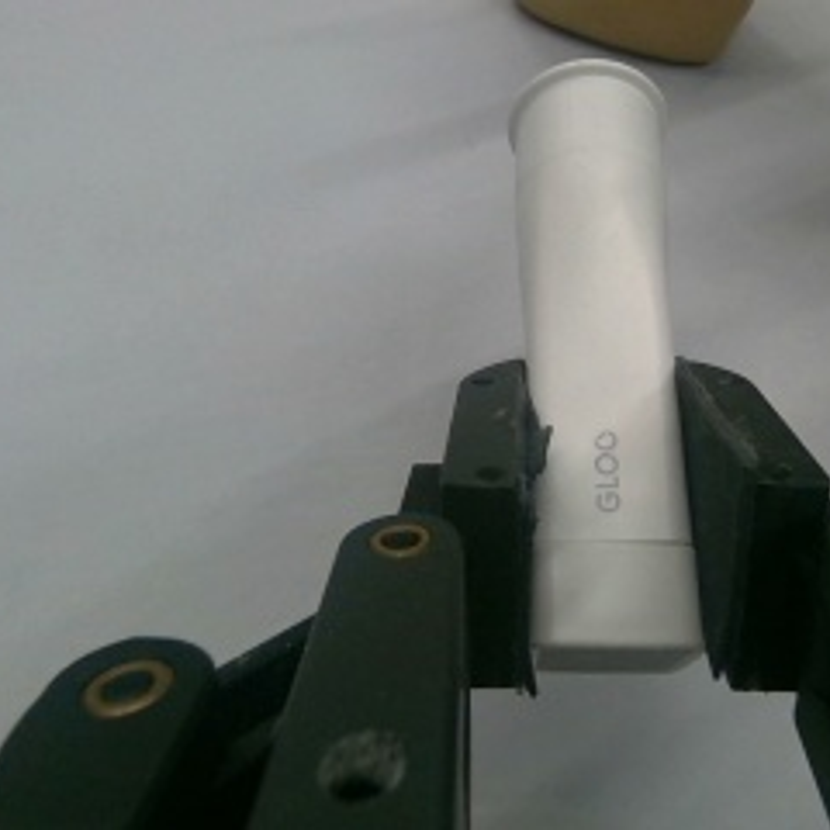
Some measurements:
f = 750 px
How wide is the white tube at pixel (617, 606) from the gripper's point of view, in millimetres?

17mm

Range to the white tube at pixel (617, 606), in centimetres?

7.9cm

